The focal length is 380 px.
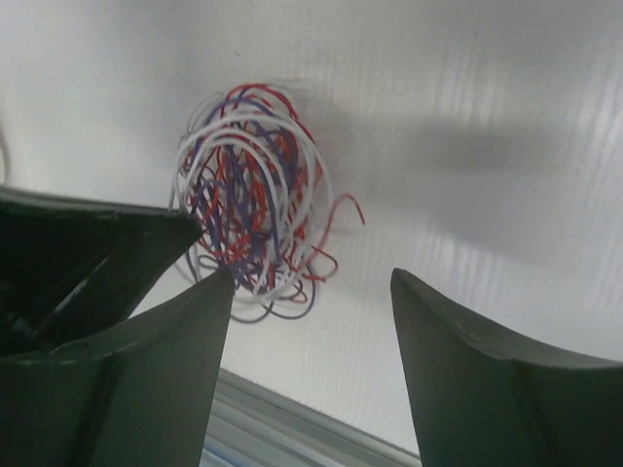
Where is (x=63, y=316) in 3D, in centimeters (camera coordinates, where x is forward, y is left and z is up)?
(13.9, 9.2, -2.9)

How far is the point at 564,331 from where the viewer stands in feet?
0.558

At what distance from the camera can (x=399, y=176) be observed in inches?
7.18

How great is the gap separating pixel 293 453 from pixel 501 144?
0.260 metres

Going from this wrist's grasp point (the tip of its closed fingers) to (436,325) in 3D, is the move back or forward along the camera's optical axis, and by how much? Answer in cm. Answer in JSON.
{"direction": "back", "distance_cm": 5.3}

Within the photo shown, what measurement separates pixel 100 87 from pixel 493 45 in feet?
0.806

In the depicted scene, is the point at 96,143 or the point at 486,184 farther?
the point at 96,143

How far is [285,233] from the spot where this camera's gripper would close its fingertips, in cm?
6.7

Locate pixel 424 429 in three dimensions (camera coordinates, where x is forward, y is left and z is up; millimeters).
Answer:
(107, -32, -54)

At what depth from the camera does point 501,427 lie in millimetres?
64

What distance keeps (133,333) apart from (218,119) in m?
0.161

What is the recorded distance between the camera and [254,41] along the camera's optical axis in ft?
0.640

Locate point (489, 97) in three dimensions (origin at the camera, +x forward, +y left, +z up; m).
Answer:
(0.155, -0.072, 0.058)

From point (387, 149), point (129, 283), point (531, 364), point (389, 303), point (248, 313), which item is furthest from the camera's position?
point (248, 313)

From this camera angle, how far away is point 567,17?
13.6 cm

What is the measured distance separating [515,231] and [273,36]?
0.149 meters

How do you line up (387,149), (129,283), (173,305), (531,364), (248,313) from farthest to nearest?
(248,313) → (387,149) → (129,283) → (173,305) → (531,364)

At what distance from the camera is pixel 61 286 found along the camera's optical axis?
13.9 centimetres

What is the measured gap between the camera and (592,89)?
13.9 centimetres

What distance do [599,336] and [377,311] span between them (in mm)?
101

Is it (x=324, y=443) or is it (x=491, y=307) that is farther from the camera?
(x=324, y=443)

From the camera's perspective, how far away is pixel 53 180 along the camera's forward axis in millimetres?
323

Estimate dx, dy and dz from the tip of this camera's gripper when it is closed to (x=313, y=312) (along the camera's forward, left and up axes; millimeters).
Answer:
(85, -2, -28)

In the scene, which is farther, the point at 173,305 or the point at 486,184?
the point at 486,184

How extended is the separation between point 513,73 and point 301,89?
0.096 metres

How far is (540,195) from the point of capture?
15.7 cm

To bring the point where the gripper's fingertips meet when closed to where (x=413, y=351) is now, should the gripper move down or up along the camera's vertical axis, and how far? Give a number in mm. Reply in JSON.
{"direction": "down", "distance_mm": 18}
